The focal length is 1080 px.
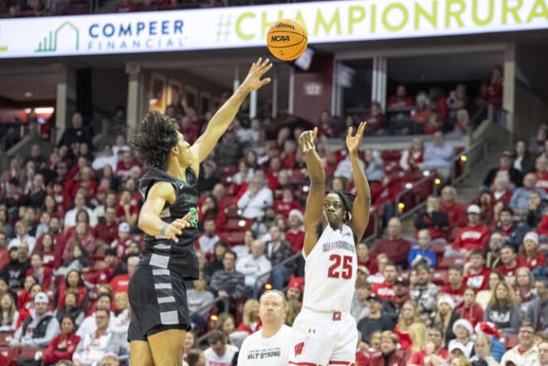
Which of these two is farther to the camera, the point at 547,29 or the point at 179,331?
the point at 547,29

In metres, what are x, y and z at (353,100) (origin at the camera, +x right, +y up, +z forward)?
(1.64, 1.71, 22.38)

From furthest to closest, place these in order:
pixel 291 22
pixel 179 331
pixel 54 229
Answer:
pixel 54 229 > pixel 291 22 > pixel 179 331

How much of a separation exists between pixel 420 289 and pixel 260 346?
4648mm

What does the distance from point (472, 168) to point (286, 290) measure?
20.0ft

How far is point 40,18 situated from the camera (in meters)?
21.5

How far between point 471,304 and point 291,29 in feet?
15.2

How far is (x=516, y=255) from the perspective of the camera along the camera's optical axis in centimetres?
1362

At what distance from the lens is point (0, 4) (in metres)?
23.7

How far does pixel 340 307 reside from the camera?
7621 millimetres

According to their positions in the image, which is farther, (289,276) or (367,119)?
(367,119)

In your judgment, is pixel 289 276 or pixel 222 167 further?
pixel 222 167

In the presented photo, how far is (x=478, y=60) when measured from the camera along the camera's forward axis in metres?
22.1

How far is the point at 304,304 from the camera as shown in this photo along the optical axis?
7.75 meters

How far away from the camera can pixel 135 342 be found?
617 cm

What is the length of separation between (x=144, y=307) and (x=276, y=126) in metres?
15.1

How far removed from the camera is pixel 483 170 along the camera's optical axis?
62.2ft

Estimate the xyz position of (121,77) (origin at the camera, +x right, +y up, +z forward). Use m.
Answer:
(-3.66, 2.52, 25.89)

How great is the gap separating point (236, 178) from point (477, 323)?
761 centimetres

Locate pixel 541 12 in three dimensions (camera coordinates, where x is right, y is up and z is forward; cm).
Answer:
(438, 279, 1766)

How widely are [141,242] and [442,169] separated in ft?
17.2

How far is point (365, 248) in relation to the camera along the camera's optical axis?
14453 mm

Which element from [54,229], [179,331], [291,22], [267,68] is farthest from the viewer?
[54,229]
